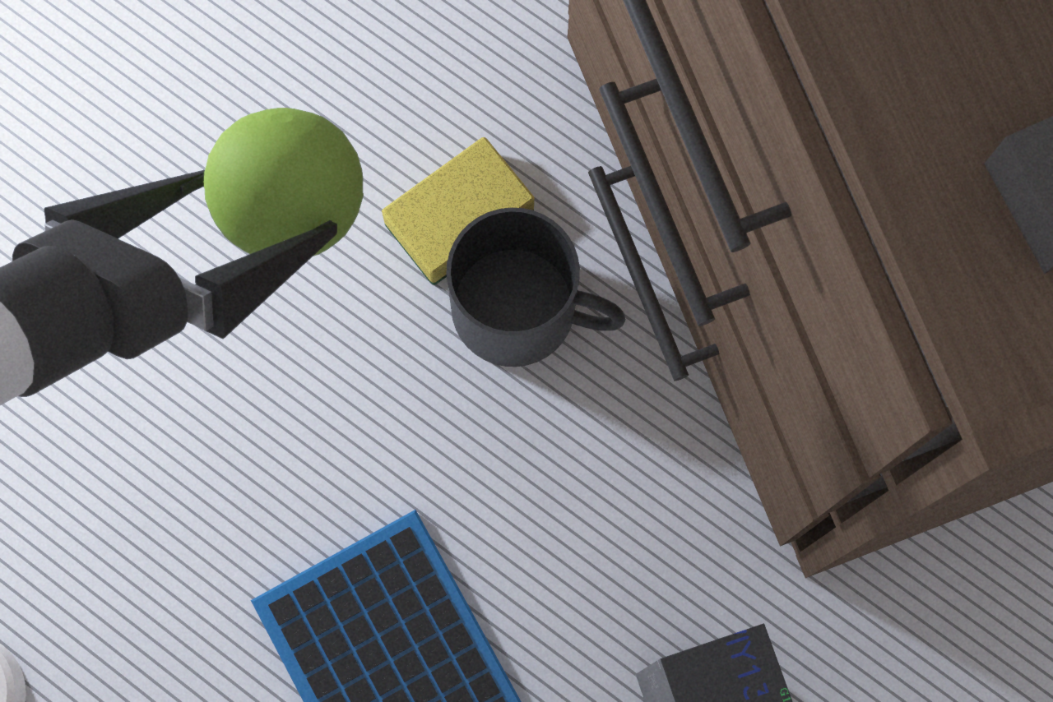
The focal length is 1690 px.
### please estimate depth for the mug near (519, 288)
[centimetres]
123.5 cm

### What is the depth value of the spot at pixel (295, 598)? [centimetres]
117.1 cm

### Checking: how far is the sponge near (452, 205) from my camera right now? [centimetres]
121.9 cm

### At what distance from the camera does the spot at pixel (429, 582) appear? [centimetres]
117.2 cm

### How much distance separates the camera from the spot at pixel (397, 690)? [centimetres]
115.8 cm

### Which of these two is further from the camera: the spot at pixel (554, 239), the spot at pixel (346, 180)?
the spot at pixel (554, 239)

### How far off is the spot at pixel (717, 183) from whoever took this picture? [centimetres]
84.6 cm

